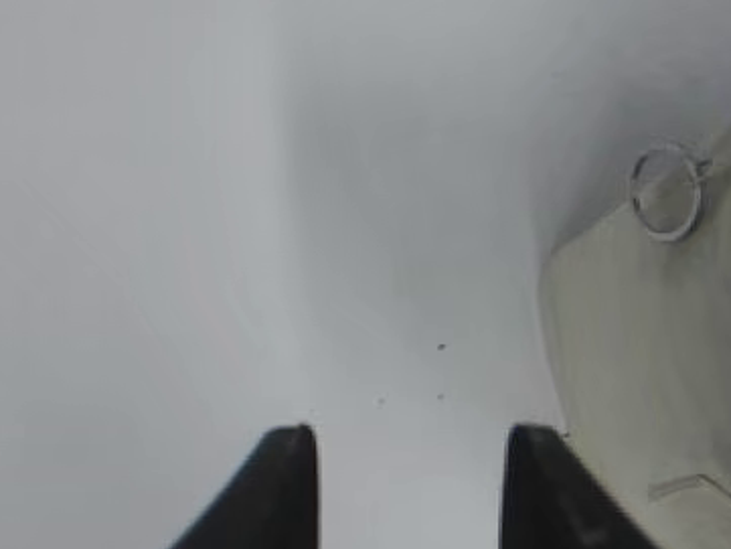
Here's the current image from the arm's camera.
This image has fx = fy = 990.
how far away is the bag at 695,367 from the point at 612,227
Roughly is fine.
7 centimeters
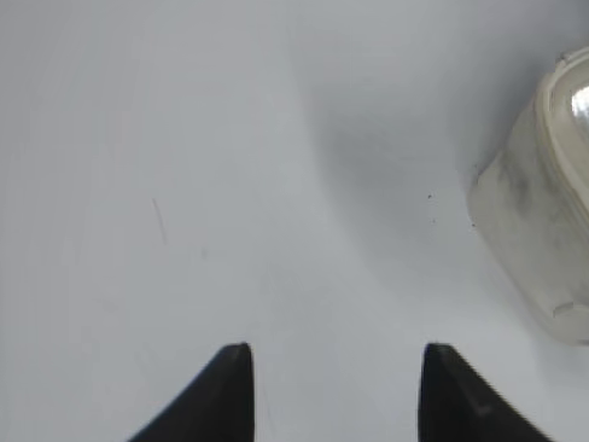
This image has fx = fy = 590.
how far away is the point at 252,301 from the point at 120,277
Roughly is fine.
9 centimeters
